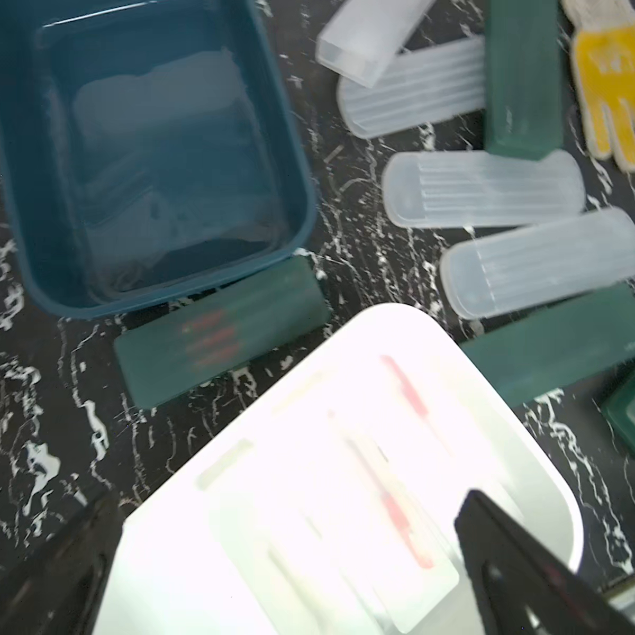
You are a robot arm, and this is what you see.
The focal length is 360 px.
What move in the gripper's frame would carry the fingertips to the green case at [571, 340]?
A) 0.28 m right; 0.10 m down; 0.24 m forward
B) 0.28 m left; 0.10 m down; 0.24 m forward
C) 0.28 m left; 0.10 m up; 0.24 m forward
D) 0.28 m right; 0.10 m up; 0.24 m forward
A
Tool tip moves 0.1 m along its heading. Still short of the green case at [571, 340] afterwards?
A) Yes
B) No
A
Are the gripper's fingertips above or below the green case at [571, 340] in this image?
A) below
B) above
A
